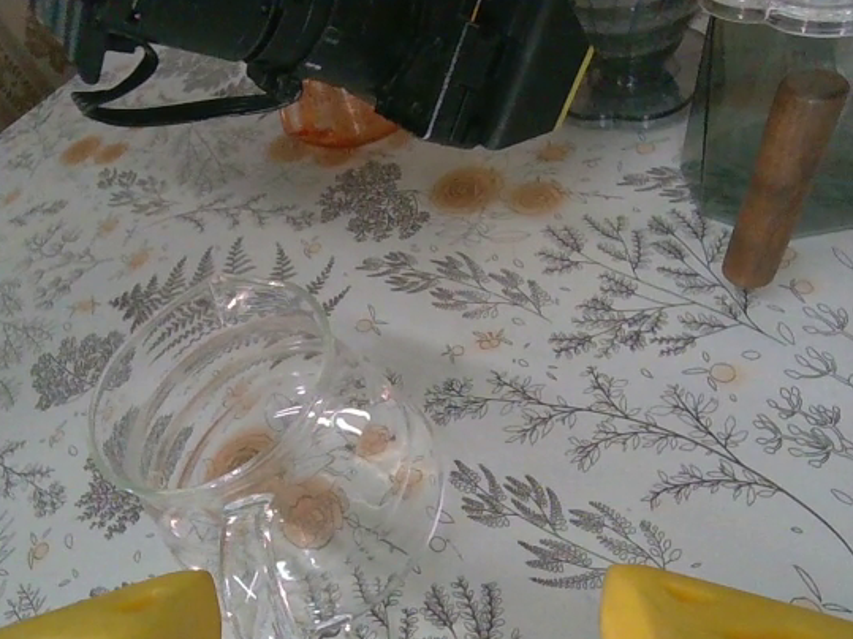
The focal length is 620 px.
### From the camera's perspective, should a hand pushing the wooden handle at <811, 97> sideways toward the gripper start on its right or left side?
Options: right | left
right

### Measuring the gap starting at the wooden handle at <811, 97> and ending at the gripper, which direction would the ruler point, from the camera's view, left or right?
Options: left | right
left

